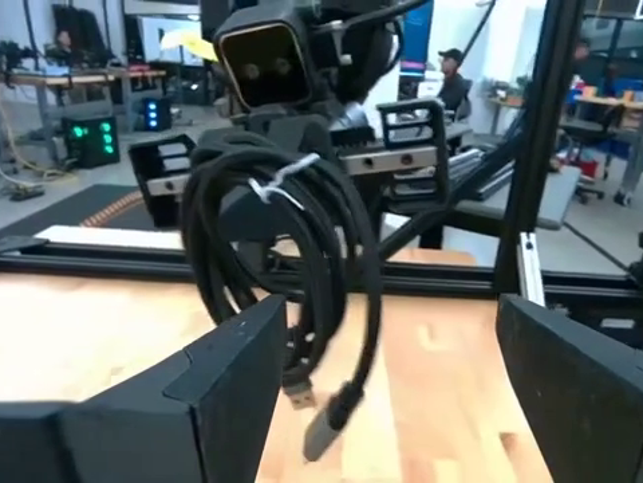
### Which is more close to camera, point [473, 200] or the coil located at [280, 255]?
coil located at [280, 255]

